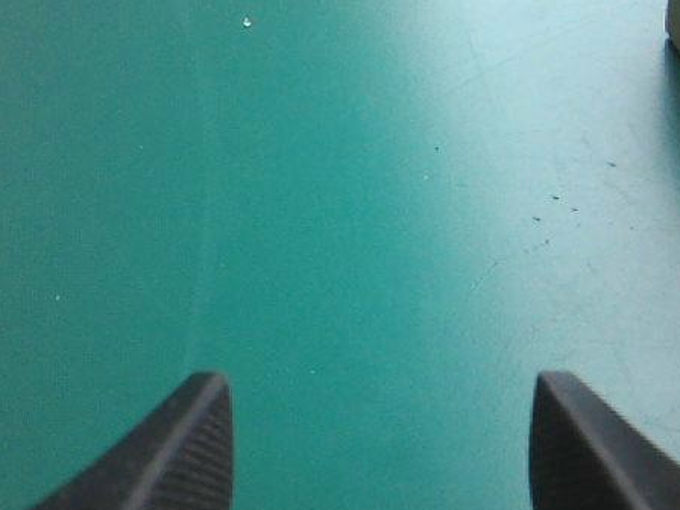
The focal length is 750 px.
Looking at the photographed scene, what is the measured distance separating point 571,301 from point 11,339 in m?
0.271

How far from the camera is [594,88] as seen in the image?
0.356 m

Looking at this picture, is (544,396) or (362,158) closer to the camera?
(544,396)

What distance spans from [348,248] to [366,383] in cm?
6.9

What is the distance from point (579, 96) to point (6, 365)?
1.006ft

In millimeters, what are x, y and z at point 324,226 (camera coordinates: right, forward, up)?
(-8, 363, 14)

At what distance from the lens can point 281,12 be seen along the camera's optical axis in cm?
45.9

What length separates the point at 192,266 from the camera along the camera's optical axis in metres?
0.376

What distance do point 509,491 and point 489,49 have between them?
0.228 metres

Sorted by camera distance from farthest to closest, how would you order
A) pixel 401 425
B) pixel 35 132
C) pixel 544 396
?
pixel 35 132 → pixel 401 425 → pixel 544 396

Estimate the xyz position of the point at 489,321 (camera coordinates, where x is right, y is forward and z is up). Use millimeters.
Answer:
(62, 310, -28)

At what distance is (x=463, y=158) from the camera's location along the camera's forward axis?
358 millimetres

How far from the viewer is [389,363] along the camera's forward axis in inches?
12.38

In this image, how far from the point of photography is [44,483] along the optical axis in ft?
1.109

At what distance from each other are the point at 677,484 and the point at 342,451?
0.227 metres

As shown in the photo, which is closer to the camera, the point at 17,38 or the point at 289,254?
the point at 289,254

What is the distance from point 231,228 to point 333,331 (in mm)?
85

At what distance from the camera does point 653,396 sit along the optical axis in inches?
10.80

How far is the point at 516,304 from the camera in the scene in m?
0.310

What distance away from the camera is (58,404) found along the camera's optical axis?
1.173 feet

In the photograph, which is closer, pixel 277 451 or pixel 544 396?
pixel 544 396

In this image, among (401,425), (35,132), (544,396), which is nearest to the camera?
(544,396)

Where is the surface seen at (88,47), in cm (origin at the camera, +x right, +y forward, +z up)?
(-16.4, 50.0, 13.6)
